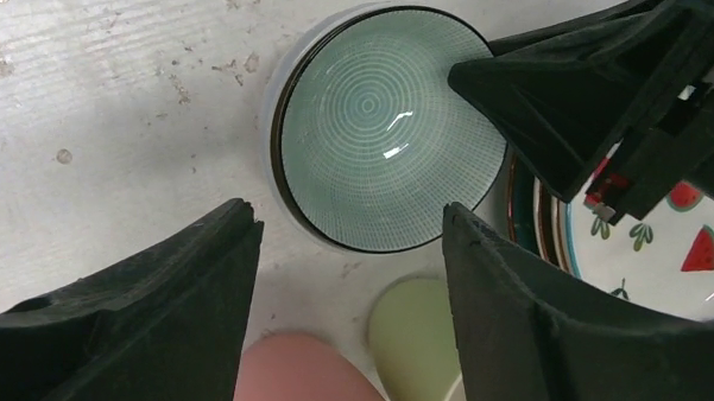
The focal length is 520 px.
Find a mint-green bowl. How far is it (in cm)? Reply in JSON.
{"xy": [383, 151], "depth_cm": 25.8}
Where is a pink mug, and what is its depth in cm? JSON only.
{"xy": [302, 390], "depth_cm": 22.7}
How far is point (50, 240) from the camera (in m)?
0.242
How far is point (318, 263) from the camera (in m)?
0.298
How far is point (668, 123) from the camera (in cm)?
16.9
